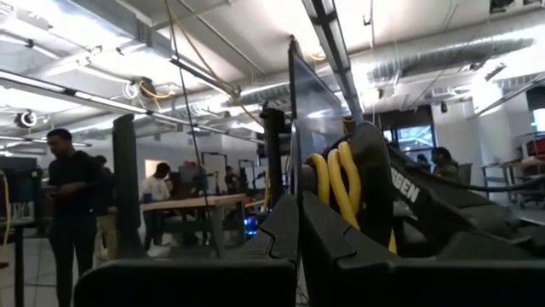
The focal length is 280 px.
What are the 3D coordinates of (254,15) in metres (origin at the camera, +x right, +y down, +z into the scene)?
(-0.238, -1.627, 3.184)

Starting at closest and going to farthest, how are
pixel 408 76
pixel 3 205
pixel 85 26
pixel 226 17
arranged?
pixel 3 205
pixel 85 26
pixel 226 17
pixel 408 76

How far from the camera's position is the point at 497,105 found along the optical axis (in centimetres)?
496.5

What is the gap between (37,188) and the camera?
2041 mm

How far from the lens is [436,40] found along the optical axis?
366.4 centimetres

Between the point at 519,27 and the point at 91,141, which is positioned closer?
the point at 519,27

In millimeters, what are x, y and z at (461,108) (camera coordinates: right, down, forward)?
(3512, -893, 5146)

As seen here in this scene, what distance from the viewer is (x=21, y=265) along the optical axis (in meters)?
2.110

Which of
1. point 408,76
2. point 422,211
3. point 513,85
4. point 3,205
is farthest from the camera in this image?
point 513,85

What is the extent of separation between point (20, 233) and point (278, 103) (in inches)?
147.32

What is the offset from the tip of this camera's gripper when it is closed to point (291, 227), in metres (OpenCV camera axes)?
(-0.006, 0.000, -0.036)

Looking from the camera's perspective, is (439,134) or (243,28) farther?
(439,134)

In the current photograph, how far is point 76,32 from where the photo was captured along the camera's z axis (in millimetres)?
2813

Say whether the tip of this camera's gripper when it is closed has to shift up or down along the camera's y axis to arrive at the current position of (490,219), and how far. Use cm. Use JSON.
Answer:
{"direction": "down", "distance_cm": 4.4}

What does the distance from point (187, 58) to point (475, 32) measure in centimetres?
378.8

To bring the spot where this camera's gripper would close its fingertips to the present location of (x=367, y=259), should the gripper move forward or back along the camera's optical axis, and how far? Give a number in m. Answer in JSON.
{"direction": "back", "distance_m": 0.052}

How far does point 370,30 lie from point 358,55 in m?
0.450

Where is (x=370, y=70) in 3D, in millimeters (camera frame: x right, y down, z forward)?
(1392, -1252, 4012)

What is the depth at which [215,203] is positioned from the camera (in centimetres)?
256.3

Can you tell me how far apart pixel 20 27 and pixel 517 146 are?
7164 mm

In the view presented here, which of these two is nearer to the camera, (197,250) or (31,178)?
(31,178)

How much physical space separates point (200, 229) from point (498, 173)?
200.01 inches

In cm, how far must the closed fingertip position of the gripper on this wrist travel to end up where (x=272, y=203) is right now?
88.3

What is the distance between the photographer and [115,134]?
168.9cm

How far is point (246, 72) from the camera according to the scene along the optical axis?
4458 millimetres

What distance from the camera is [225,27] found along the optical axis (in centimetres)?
335.7

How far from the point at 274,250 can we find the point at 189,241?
335.2 centimetres
